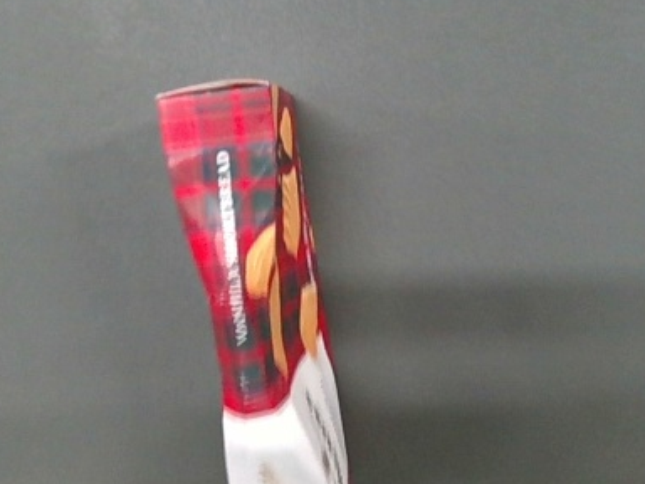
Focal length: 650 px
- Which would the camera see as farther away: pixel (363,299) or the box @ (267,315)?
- Pixel (363,299)
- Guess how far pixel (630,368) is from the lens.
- 35.1 cm
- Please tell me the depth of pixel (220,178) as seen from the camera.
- 22.3 cm
